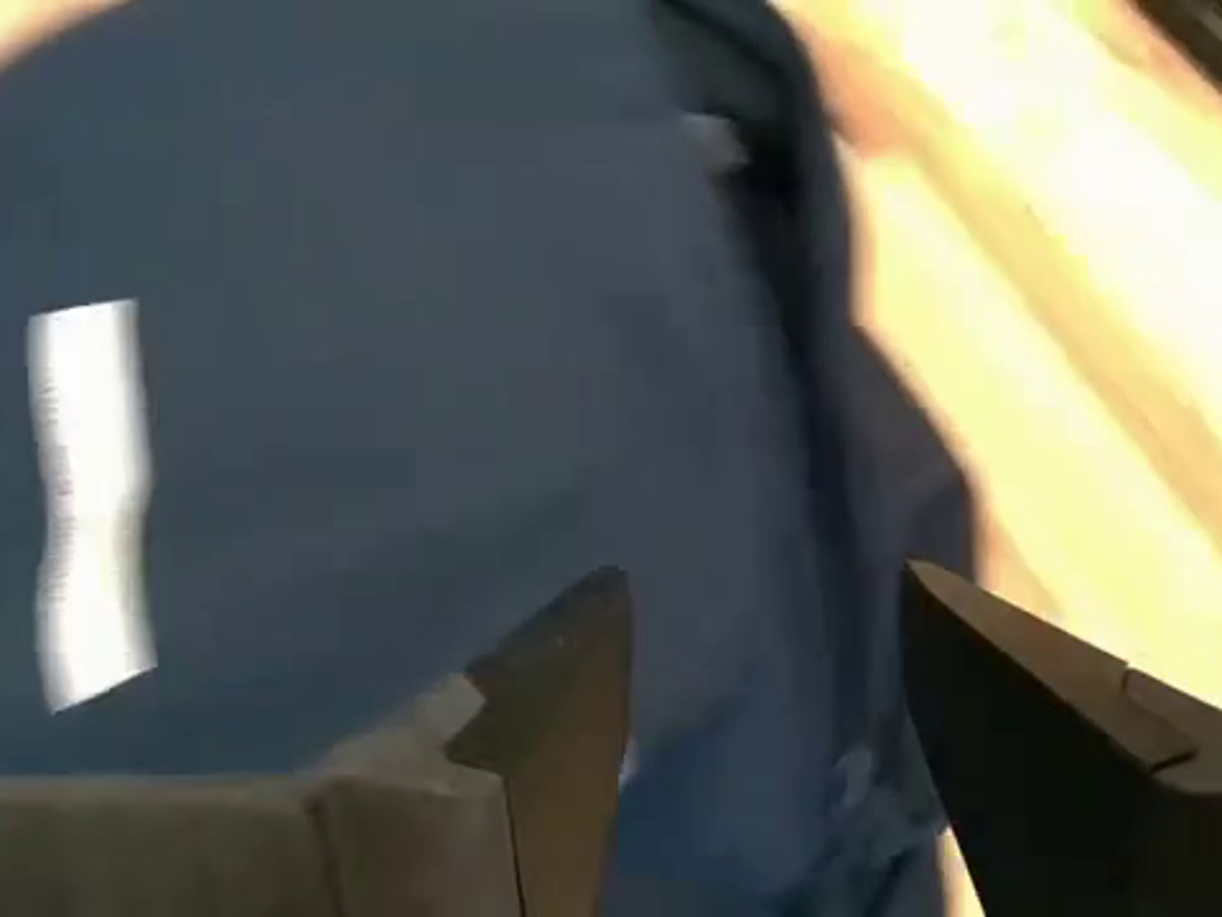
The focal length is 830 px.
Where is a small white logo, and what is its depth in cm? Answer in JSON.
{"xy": [98, 650], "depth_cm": 21.2}
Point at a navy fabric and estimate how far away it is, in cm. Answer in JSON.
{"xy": [515, 378], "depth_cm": 22.9}
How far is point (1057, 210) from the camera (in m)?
0.34
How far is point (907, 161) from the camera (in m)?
0.35
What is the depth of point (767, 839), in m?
0.20
